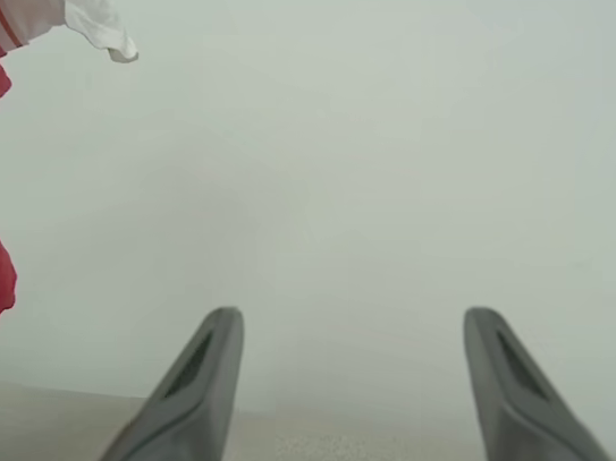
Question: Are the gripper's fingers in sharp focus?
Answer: No, the gripper's fingers look soft and blurry.

Question: What distance separates the spot at <35, 53> from the camera? (in cm) Leave out the unit.
Answer: 60.6

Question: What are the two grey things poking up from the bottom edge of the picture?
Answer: The gripper's fingers

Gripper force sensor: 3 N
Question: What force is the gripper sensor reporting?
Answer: 3 N

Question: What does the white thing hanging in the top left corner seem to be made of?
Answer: It looks like it is made of a thin, soft fabric.

